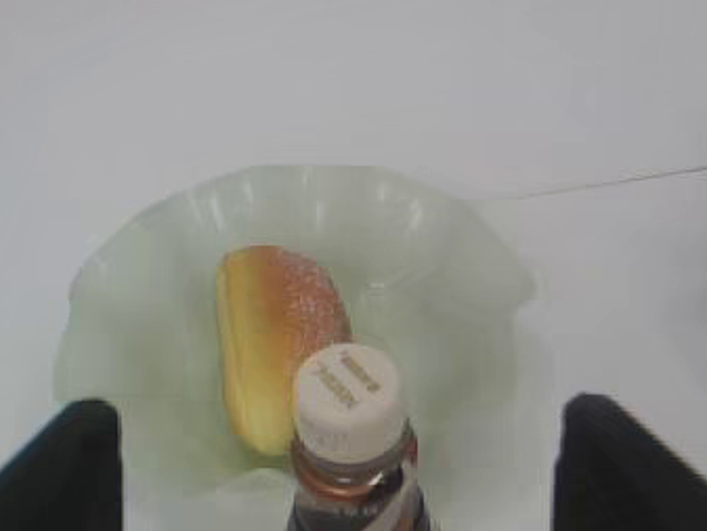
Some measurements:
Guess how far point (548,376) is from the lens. 501mm or so.
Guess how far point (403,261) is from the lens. 532mm or so.
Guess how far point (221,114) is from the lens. 683mm or so.
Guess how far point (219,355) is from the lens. 508mm or so.
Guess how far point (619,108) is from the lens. 664mm or so.
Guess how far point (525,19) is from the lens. 755mm or so.
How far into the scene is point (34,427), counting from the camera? Close to 494mm.
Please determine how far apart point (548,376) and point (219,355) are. Close to 159mm.
